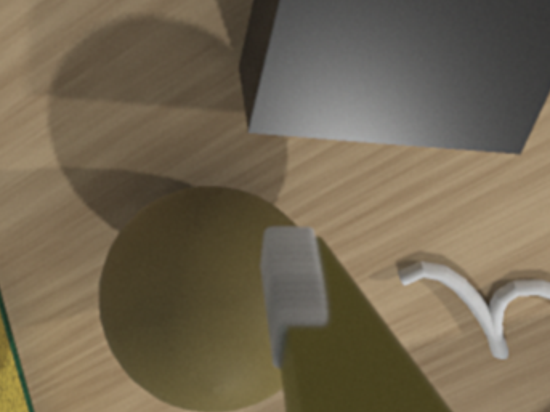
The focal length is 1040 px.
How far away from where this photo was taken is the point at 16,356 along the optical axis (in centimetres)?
30.9

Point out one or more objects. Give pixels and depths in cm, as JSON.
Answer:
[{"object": "block", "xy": [406, 32], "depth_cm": 21.8}, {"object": "ball", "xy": [193, 298], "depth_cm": 23.5}]

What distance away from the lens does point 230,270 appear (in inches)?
9.31

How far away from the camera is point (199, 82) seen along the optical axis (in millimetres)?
251

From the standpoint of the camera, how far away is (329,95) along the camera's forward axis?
0.227m

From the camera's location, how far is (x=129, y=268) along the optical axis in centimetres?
24.3

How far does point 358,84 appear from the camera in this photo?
22.6cm
